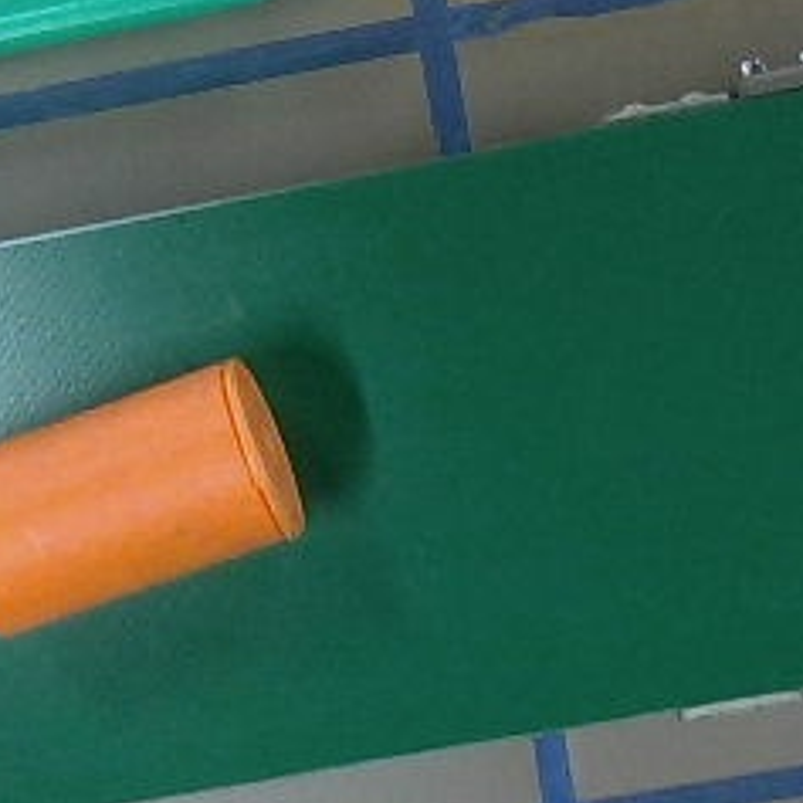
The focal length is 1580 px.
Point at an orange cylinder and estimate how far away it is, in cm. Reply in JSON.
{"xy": [157, 486], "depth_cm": 37.6}
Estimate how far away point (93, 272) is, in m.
0.397
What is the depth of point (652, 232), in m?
0.391
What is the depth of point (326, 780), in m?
0.485
